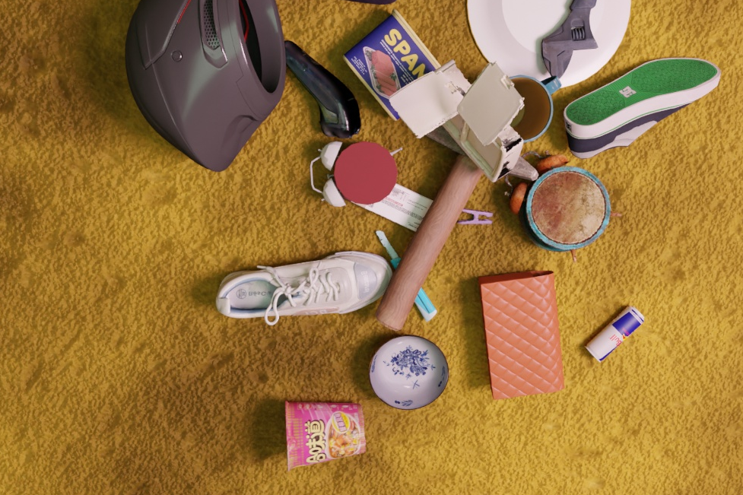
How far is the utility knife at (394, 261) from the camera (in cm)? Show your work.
Opposite edges: (377, 230), (432, 318)
Actual size parallel to the image plane ≈ 14.9 cm
Size in the image = √((432 - 377)² + (318 - 230)²) = 104 px
Focal length ≈ 700 px
Distance = focal length × actual size / size in the image = 700 × 14.9 / 104 = 100.3 cm
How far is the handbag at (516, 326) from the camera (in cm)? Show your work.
Opposite edges: (515, 272), (529, 395)
Actual size parallel to the image plane ≈ 17.8 cm
Size in the image = √((529 - 515)² + (395 - 272)²) = 124 px
Distance = focal length × actual size / size in the image = 700 × 17.8 / 124 = 100.5 cm
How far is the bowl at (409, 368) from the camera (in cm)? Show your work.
Opposite edges: (369, 372), (448, 372)
Actual size parallel to the image plane ≈ 11.5 cm
Size in the image = 448 - 369 = 79 px
Distance = focal length × actual size / size in the image = 700 × 11.5 / 79 = 101.9 cm
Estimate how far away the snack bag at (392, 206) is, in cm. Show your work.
Opposite edges: (357, 203), (416, 230)
Actual size parallel to the image plane ≈ 9.1 cm
Size in the image = √((416 - 357)² + (230 - 203)²) = 65 px
Distance = focal length × actual size / size in the image = 700 × 9.1 / 65 = 98.0 cm
